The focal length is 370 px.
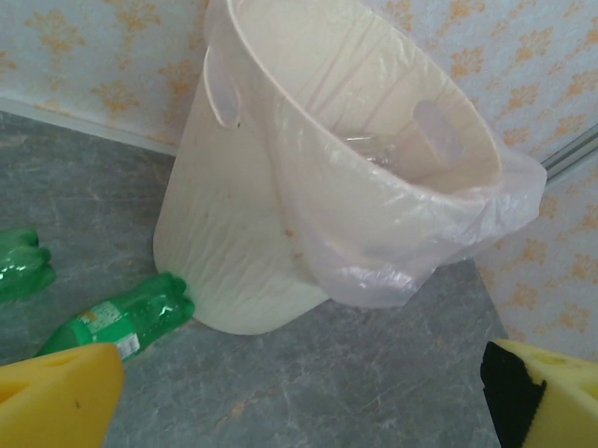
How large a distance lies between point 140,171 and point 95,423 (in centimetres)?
45.3

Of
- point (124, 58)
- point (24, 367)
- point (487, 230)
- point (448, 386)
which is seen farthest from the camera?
point (448, 386)

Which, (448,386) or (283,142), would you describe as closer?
(283,142)

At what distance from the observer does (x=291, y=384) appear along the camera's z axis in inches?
16.86

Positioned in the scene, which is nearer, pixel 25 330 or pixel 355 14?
pixel 25 330

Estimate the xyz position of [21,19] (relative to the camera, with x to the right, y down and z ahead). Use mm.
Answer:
(-302, -227, 403)

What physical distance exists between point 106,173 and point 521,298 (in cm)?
79.9

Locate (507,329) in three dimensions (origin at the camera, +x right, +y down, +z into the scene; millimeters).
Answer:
(449, 221, 766)

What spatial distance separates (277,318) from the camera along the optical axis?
393mm

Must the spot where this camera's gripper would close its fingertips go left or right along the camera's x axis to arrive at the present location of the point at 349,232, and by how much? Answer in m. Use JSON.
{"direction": "right", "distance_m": 0.032}

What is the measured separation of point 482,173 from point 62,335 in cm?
37.5

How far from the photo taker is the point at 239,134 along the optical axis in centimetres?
23.2

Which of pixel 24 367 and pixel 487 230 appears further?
pixel 487 230

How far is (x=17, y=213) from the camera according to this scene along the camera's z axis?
1.256 ft

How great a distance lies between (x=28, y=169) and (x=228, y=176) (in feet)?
0.998

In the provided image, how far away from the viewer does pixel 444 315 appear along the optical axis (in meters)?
0.640

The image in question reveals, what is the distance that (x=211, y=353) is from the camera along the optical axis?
40.4cm

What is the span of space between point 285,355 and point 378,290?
0.786 ft

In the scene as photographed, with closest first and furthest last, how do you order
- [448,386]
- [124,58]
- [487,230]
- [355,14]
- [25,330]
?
[487,230], [25,330], [355,14], [124,58], [448,386]

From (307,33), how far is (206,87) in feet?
0.576

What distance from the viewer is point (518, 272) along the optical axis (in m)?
0.771

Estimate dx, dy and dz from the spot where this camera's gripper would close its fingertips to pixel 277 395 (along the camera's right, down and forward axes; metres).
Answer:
(-0.020, 0.158, 0.320)

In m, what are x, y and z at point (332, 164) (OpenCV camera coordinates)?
(0.020, -0.032, 0.197)

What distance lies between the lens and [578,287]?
67.1 centimetres

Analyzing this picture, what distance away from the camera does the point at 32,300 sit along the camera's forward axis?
0.346 meters

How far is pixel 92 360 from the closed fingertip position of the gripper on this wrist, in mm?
49

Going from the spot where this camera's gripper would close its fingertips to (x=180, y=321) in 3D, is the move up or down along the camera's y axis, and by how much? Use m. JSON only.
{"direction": "down", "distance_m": 0.063}
